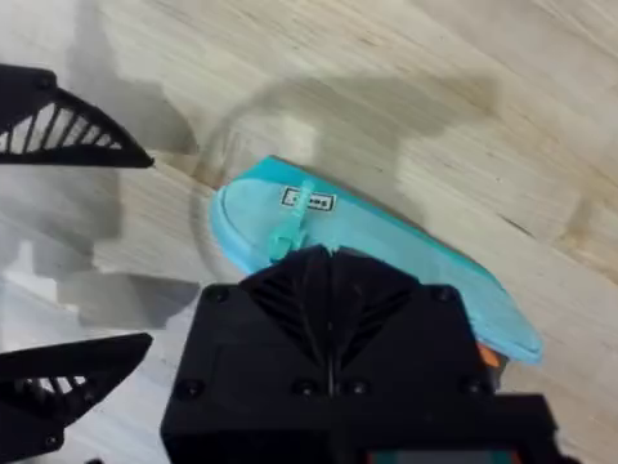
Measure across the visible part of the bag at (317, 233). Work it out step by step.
True size ≈ 21.6 cm
Edge pixels: (211, 199), (510, 296)
Apparent size = √((510 − 211)² + (296 − 199)²) = 314 px
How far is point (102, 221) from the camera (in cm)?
34.6
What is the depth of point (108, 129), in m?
0.235
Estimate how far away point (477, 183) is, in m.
0.349
